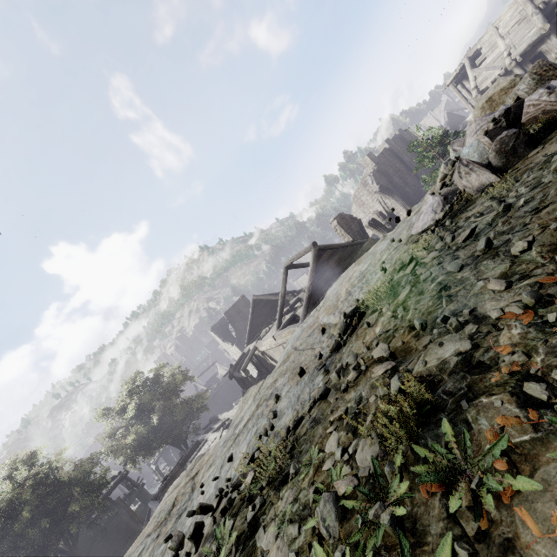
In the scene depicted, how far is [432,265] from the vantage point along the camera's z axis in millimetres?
2584

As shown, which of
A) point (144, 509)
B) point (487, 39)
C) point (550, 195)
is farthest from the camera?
point (144, 509)

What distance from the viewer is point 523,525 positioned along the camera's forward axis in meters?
0.76

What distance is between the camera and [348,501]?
1192 millimetres

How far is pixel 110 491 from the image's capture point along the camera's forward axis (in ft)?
92.3

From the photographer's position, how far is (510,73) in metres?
21.2

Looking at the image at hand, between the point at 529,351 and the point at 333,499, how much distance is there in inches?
42.1

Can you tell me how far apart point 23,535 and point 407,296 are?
28.6 meters

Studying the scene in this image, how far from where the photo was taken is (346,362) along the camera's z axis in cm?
241

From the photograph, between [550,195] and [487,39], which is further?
[487,39]

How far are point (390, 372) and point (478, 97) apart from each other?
98.3 ft

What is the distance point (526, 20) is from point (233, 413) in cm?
3597

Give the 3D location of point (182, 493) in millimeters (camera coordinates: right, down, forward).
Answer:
(-1244, 2774, 3602)

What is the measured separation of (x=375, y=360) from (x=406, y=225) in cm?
325

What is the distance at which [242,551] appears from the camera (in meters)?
1.65

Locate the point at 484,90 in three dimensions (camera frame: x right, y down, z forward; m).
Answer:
(16.71, -15.30, 22.61)

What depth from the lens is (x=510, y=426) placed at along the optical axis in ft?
3.13

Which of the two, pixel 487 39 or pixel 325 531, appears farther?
pixel 487 39

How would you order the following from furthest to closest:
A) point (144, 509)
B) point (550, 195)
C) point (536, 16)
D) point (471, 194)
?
point (144, 509) → point (536, 16) → point (471, 194) → point (550, 195)

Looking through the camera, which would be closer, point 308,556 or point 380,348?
point 308,556

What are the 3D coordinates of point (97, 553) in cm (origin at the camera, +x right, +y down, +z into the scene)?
(-1736, 2635, 2664)

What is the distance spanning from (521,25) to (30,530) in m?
48.6

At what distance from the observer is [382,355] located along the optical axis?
2006 mm
